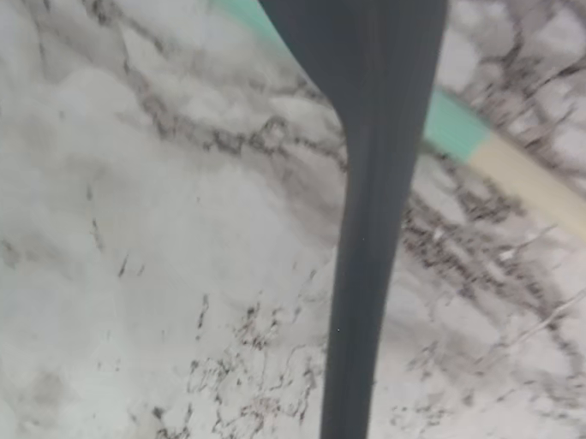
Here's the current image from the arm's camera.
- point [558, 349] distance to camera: 18.0 centimetres
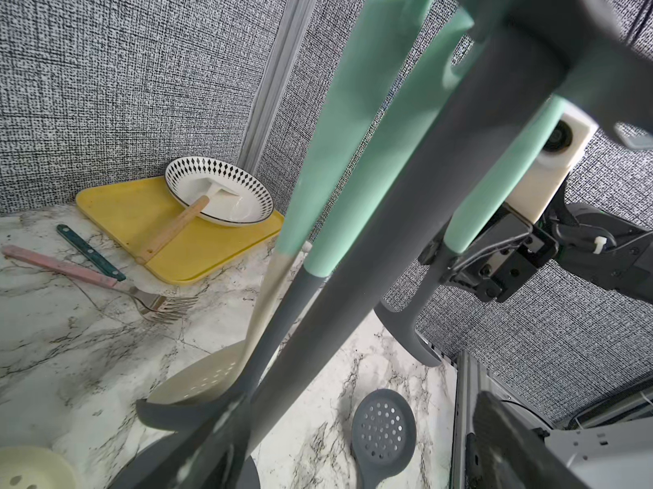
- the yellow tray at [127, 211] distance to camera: 46.7 centimetres
